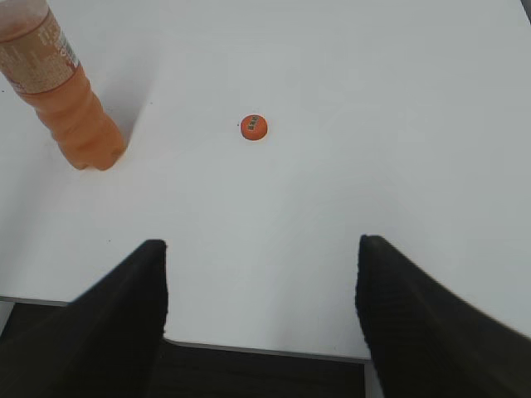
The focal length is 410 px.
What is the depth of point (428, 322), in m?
0.076
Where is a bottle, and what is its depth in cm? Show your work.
Position in the image: (58, 92)
Opposite edges: (24, 101), (82, 68)
Size in the image = √((82 - 24)² + (101 - 68)²) = 67 px
Physical size ≈ 5.6 cm
Distance = focal length × physical size / size in the image = 410 × 5.6 / 67 = 34.3 cm
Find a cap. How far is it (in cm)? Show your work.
Position in the image: (255, 126)
Opposite edges: (240, 127), (267, 127)
Size in the image = 267 - 240 = 27 px
Physical size ≈ 3.0 cm
Distance = focal length × physical size / size in the image = 410 × 3.0 / 27 = 45.6 cm
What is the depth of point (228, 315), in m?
0.346
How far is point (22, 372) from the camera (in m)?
0.061
